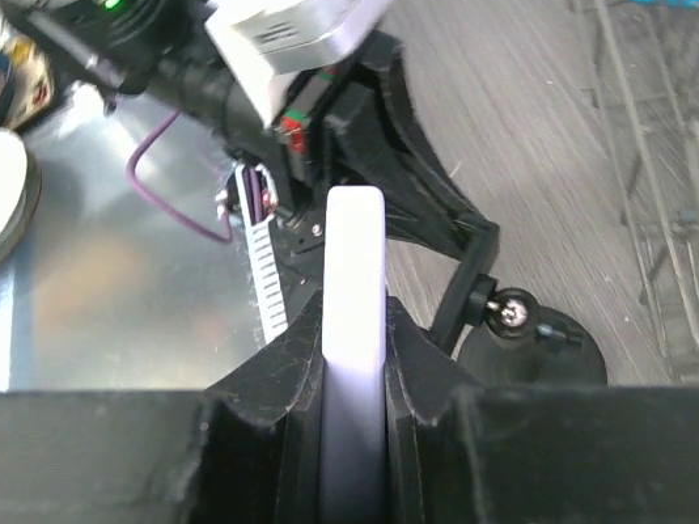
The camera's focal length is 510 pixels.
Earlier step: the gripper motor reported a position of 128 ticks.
Depth to the spot at 191,385, please. No need to be exact.
20 inches.
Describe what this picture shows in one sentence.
A black robot arm with a white and silver part stands over a shiny metal surface and a grey wood-look floor, with the camera's own gripper in the foreground.
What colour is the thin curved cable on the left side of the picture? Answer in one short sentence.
The cable is purple.
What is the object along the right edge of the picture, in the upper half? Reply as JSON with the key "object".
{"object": "wire rack or basket"}
How far into the scene is the spot at 591,45, counting from the camera? No need to be exact.
19 inches.
From this vantage point, how far off is the spot at 316,444? No need to be exact.
4 inches.
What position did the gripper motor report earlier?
128 ticks
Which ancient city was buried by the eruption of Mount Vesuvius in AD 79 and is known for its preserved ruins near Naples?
Pompeii
So how far away from us is the spot located at 354,257 in this picture? No need to be exact.
4 inches.
